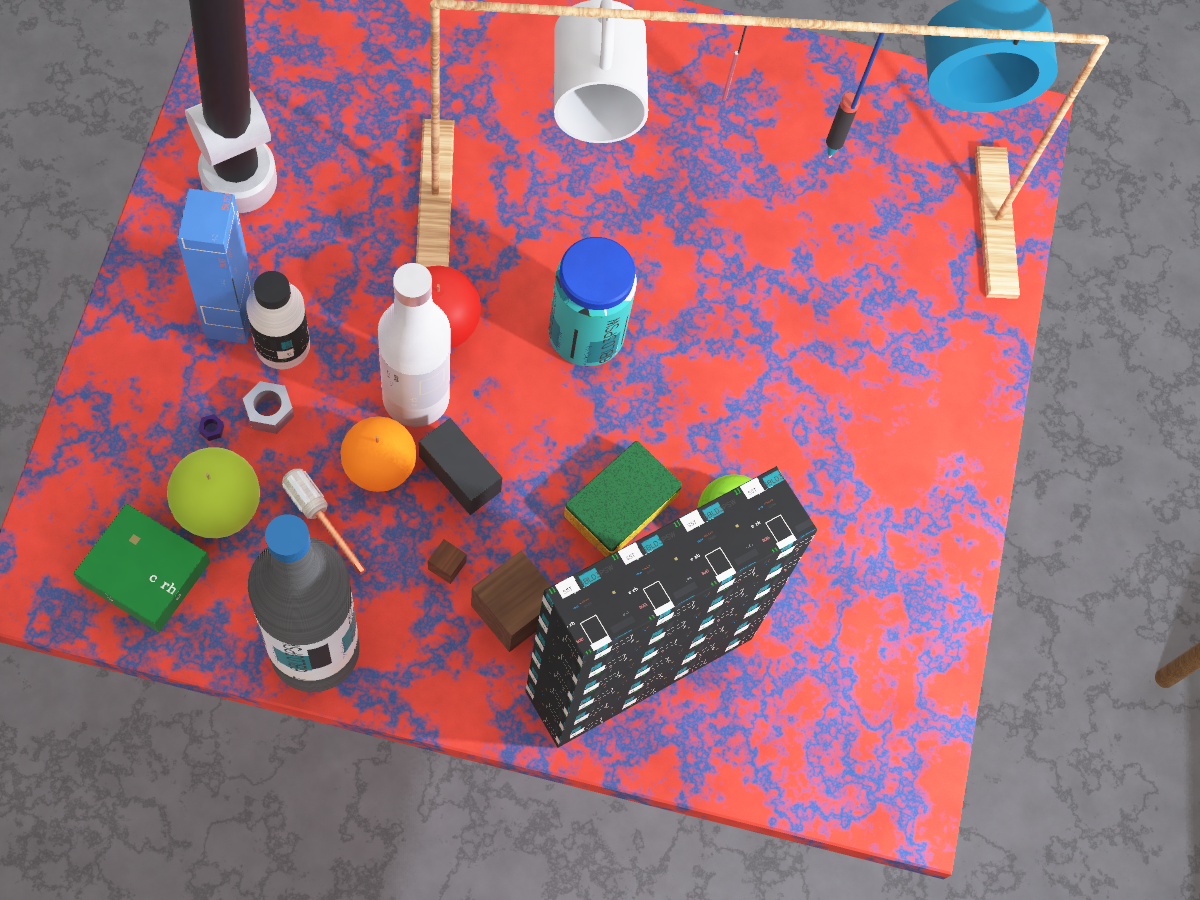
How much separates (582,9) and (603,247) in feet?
0.711

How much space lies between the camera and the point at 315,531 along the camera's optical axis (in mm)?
1574

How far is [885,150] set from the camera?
1.763m

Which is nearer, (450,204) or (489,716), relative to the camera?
(489,716)

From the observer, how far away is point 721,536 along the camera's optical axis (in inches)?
50.73

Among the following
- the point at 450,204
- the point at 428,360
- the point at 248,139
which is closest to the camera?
the point at 428,360

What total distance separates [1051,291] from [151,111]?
4.484 ft

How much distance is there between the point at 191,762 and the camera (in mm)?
2346

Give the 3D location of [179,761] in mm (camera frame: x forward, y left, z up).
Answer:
(2345, 544, -403)

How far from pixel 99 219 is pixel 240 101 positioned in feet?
3.880

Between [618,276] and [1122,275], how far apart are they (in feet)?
4.646

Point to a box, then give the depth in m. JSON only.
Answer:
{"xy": [142, 567], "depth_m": 1.520}

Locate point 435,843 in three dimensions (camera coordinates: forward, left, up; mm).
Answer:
(2335, 212, -507)

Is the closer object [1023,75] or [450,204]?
[1023,75]

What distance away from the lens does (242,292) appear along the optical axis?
1.573 metres

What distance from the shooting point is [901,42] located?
2.846 meters

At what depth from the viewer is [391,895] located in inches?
90.80

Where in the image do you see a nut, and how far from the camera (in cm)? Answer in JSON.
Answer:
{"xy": [208, 421], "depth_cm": 159.7}

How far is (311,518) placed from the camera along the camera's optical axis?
1.567 m
